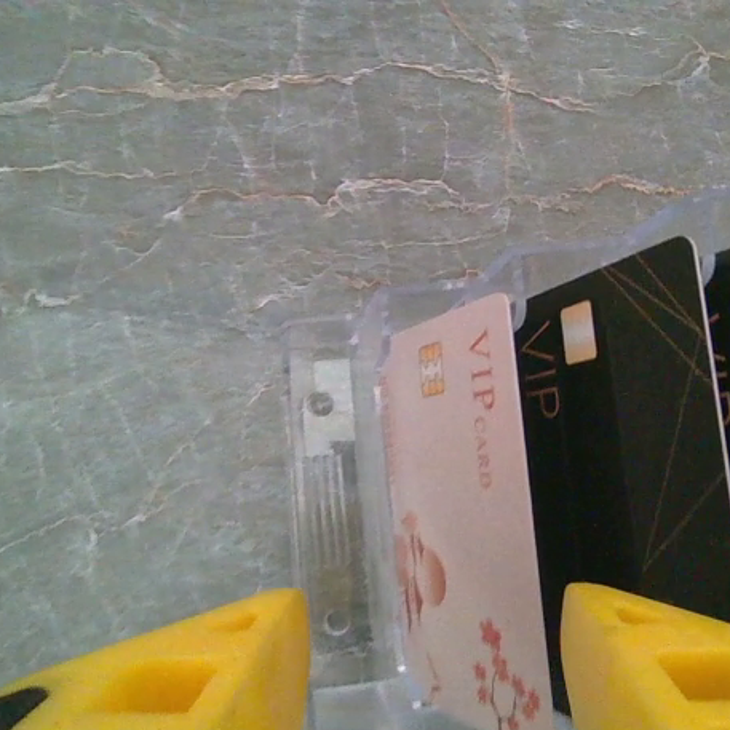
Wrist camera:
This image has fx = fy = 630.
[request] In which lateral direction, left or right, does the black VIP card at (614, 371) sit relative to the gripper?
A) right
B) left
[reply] A
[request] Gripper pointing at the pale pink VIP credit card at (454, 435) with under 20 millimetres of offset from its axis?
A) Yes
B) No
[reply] A
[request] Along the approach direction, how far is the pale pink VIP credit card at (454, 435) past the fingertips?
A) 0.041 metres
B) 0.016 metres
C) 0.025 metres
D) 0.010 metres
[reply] A
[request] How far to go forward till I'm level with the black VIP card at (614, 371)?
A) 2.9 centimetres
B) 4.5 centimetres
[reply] A
